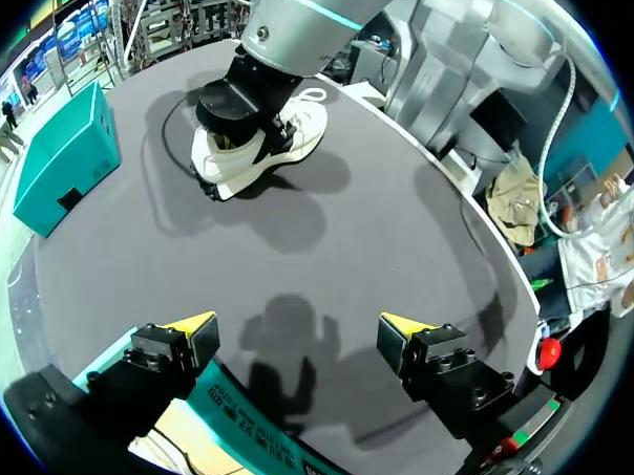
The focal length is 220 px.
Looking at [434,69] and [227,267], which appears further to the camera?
[434,69]

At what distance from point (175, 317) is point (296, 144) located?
346 mm

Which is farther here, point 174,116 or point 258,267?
point 174,116

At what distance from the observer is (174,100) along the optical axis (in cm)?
43.5

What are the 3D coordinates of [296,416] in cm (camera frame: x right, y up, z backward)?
(-2.6, -25.2, -23.6)

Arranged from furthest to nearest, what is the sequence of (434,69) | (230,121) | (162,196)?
1. (434,69)
2. (162,196)
3. (230,121)

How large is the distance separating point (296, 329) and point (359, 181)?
28.6cm

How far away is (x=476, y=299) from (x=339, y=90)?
646 millimetres

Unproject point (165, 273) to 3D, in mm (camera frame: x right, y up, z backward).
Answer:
(-231, -55, -280)

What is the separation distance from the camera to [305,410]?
243mm

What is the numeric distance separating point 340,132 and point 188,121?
14.22 inches

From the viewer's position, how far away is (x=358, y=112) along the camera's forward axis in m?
0.514

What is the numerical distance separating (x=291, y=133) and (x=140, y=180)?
0.314 metres

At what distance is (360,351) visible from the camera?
0.291m

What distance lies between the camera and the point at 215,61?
554 mm

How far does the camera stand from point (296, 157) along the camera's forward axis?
391 millimetres

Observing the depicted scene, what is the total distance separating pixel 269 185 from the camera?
14.66 inches

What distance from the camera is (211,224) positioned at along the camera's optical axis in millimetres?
325

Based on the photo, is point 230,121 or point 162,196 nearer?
point 230,121

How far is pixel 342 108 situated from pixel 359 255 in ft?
1.304

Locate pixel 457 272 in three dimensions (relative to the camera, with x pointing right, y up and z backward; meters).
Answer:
(0.280, -0.069, -0.377)

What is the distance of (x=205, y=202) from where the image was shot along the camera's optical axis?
337 millimetres

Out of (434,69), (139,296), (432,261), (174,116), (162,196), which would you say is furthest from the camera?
(434,69)
